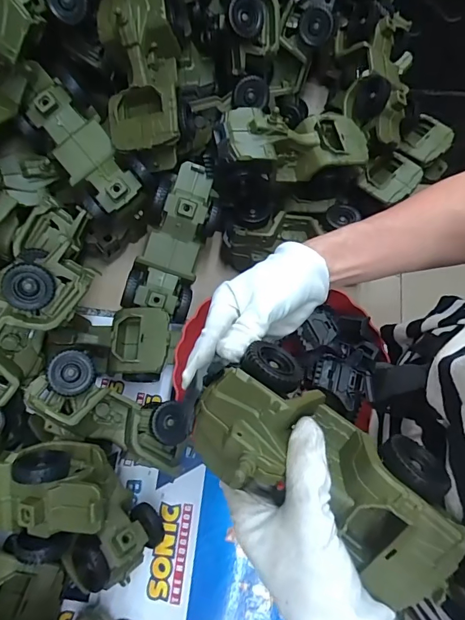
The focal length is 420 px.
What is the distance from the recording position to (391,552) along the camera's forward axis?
0.821 ft

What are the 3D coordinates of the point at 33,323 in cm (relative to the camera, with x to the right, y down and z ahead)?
(-19.0, 1.3, 40.4)

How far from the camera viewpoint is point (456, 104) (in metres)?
1.133

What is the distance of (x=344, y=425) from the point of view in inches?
11.50

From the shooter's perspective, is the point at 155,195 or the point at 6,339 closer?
the point at 6,339

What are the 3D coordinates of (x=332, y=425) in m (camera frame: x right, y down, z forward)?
(0.070, 0.080, 0.295)

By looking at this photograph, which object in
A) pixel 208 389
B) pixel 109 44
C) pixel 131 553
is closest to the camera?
pixel 208 389

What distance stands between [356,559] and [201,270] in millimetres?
394

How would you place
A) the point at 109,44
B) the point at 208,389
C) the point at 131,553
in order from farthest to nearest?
1. the point at 109,44
2. the point at 131,553
3. the point at 208,389

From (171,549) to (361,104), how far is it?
0.570 meters

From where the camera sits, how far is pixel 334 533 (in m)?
0.250

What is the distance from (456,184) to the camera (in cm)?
34.9

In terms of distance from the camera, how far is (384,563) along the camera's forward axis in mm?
253

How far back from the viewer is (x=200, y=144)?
0.550 m

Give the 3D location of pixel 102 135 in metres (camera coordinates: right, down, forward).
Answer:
(-0.145, -0.195, 0.473)

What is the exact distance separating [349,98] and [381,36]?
95 mm

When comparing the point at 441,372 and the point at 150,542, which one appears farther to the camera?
the point at 150,542

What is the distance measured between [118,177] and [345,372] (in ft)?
1.104

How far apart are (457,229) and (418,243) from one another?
0.031 m

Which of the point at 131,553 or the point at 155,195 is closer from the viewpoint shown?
the point at 131,553

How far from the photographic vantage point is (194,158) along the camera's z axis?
566mm

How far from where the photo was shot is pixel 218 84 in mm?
582

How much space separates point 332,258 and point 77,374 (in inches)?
10.53
